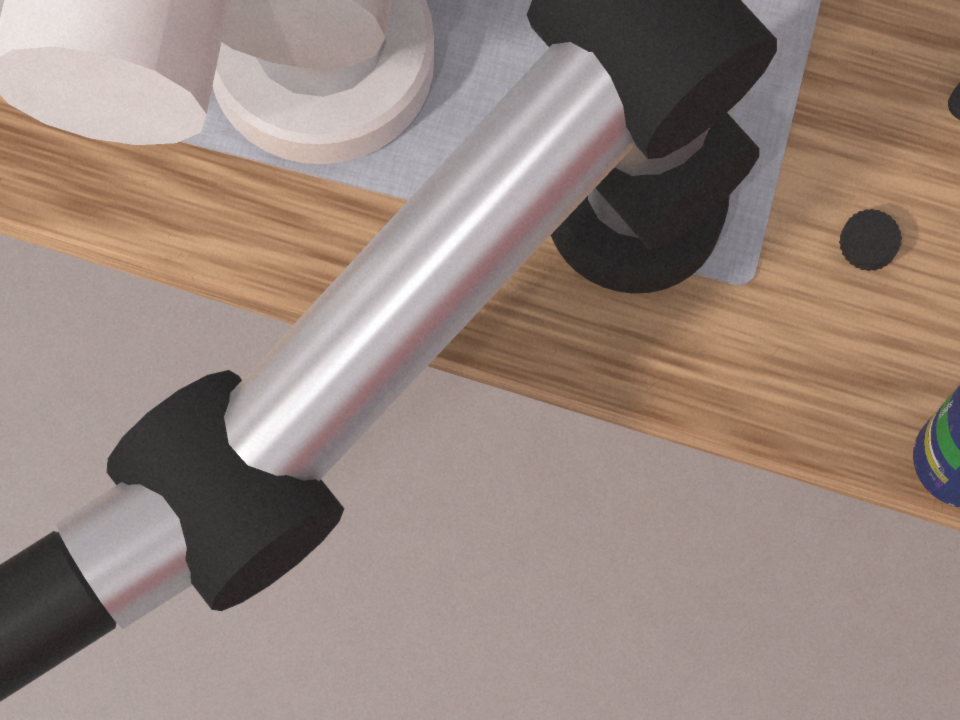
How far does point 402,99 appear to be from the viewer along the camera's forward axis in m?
1.052

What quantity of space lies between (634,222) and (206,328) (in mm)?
991

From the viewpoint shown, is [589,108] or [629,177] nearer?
[589,108]

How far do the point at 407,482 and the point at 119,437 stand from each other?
0.276 m

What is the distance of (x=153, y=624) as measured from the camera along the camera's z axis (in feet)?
5.930

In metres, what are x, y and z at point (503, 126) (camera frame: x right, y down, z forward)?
(0.010, -0.099, 0.831)

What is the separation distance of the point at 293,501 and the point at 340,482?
1.005 m

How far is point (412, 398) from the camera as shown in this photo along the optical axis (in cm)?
187.7

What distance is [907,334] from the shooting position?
3.469ft

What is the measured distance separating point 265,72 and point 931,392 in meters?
0.394

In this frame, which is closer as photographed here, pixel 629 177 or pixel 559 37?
pixel 559 37

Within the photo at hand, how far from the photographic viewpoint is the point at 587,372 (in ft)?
3.437

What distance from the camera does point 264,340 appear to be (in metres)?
1.891

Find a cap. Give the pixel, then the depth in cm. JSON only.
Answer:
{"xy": [870, 240], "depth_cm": 106.1}

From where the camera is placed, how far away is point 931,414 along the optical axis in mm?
1044

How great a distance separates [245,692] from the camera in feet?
5.874

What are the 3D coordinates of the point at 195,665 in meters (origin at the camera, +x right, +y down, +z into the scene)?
(-0.260, 0.279, 1.797)

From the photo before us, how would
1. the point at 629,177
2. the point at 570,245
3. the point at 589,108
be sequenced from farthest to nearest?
the point at 570,245
the point at 629,177
the point at 589,108
